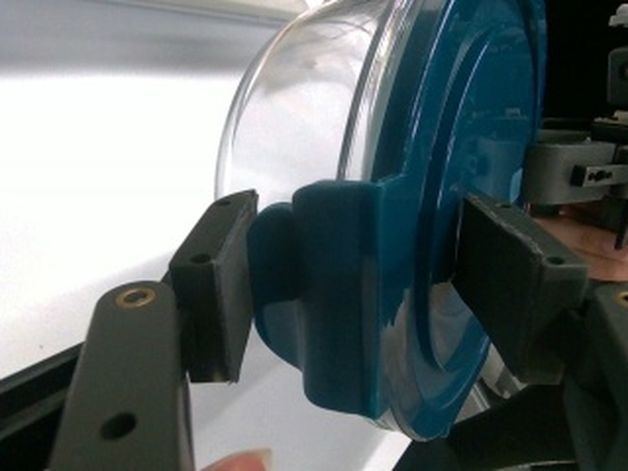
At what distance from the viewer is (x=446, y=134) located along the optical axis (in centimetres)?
9.8

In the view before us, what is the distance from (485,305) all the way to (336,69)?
73 millimetres

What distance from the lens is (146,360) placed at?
2.41 inches

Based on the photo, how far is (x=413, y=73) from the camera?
0.091m

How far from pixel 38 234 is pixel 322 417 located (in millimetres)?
150

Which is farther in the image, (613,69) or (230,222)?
(613,69)

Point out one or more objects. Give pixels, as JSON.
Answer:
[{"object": "glass bowl", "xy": [299, 106]}]

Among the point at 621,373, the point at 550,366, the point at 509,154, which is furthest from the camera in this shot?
the point at 509,154

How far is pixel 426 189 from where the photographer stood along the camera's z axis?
0.099 m

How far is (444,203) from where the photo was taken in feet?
0.345

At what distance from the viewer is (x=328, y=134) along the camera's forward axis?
0.112 m

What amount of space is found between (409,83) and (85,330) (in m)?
0.146

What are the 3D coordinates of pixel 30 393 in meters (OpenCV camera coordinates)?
(-0.045, 0.025, 0.069)

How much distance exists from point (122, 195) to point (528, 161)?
6.80 inches

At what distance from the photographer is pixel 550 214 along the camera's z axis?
0.258 m

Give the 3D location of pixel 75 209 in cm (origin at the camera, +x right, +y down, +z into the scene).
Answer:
(-9.9, -1.1, 18.1)

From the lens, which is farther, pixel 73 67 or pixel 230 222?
pixel 73 67

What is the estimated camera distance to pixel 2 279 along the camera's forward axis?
0.506ft
